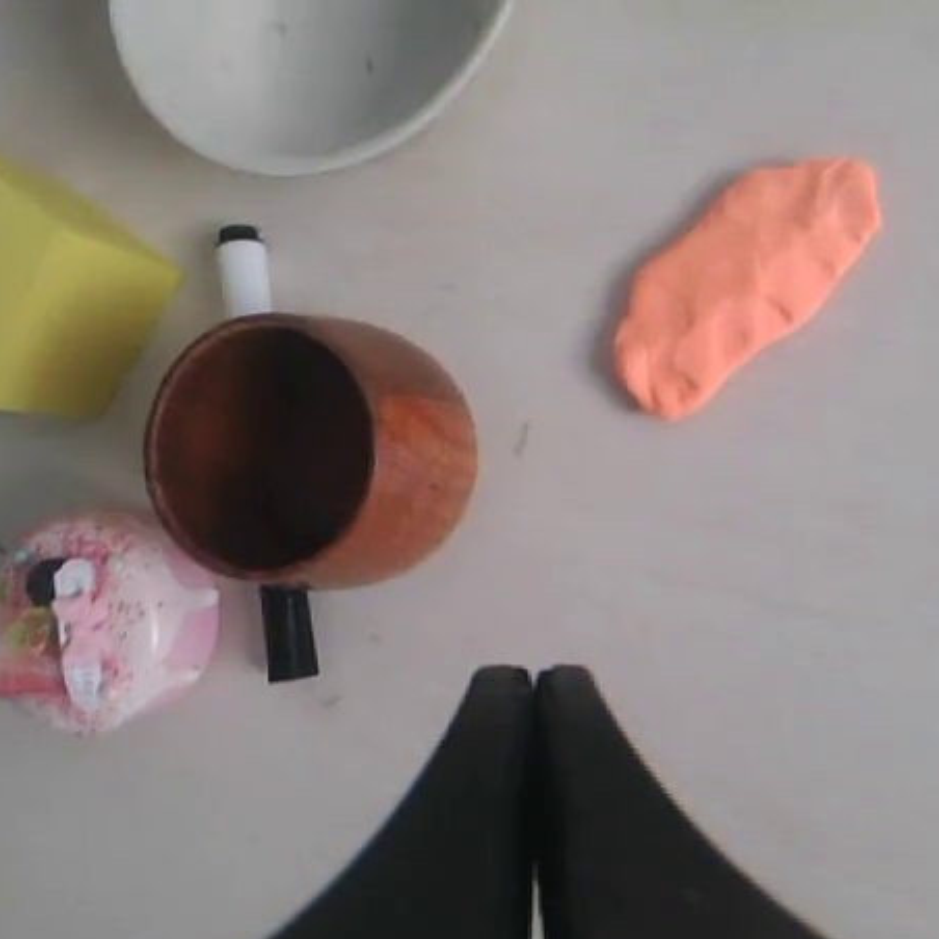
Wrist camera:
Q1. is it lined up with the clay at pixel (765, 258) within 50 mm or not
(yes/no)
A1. no

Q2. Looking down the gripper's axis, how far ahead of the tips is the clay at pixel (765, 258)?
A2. around 0.186 m

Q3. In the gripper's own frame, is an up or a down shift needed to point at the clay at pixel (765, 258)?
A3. up

